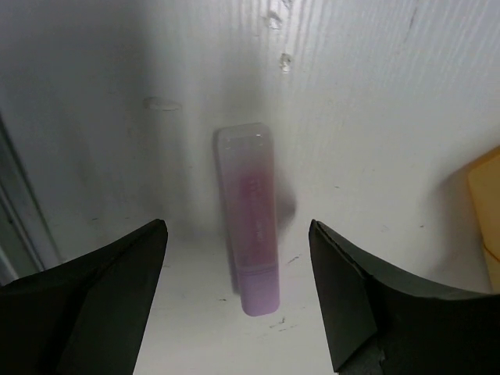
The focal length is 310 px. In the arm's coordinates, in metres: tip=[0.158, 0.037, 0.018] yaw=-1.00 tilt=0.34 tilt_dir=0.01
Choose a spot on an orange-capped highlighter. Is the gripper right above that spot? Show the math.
Orange-capped highlighter: pixel (483, 179)
Going straight down, the gripper lands at: (236, 223)
Offset right in the picture ≈ 0.128 m
Offset up in the picture ≈ 0.016 m
Picture right, in the arm's axes = (cos(yaw), sin(yaw)) = (cos(-1.00), sin(-1.00)) = (0.540, -0.841)
Picture up, in the arm's axes = (-sin(yaw), cos(yaw)) = (0.841, 0.540)
Move = offset right · picture right + offset up · picture up = 0.128 · (0.540, -0.841) + 0.016 · (0.841, 0.540) = (0.083, -0.099) m
New position = tip + move = (0.158, 0.037) + (0.083, -0.099) = (0.241, -0.062) m
Length of the move = √(0.083² + (-0.099)²) = 0.129 m
Lined up (within 0.02 m)? 0.129 ≥ 0.02, so no
